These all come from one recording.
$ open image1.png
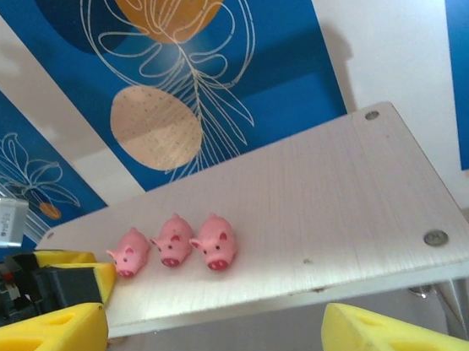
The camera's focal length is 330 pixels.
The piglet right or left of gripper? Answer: left
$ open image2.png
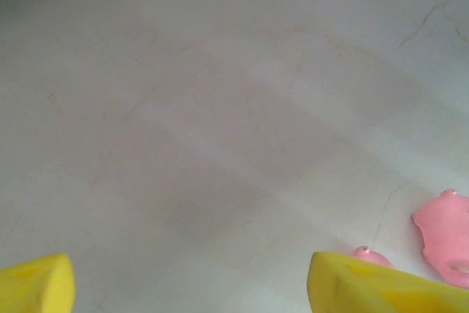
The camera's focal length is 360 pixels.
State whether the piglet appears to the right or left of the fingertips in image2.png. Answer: right
